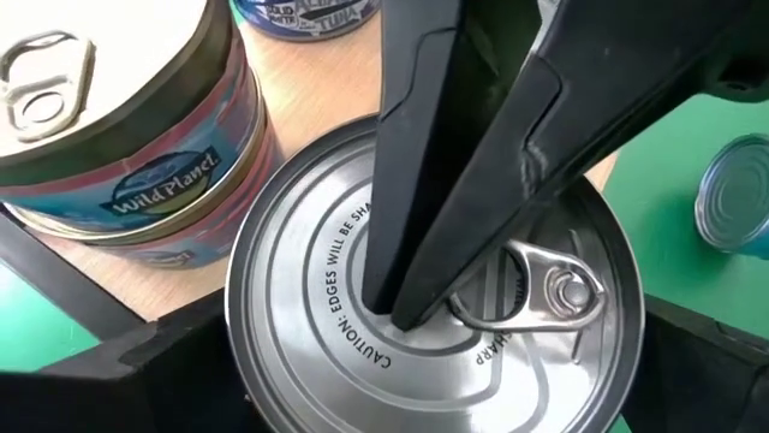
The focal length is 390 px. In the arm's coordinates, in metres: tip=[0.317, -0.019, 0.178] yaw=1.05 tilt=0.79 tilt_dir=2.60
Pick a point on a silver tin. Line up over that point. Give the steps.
Silver tin: at (436, 321)
Going straight down, the gripper lands at: (423, 287)
Offset right in the picture ~ -0.001 m
Offset up in the picture ~ -0.016 m
Picture right, in the arm's axes = (cos(yaw), sin(yaw)) = (cos(1.05), sin(1.05)) = (0.498, 0.867)
Picture up, in the arm's axes = (-sin(yaw), cos(yaw)) = (-0.867, 0.498)
Move = offset right * picture right + offset up * picture up = -0.001 * (0.498, 0.867) + (-0.016) * (-0.867, 0.498) = (0.013, -0.009) m
Goal = tip + move = (0.317, -0.019) + (0.013, -0.009) = (0.330, -0.028) m
Length of the move = sqrt(0.013**2 + (-0.009)**2) = 0.016 m
Already lined up (within 0.02 m)? 0.016 < 0.02, so yes
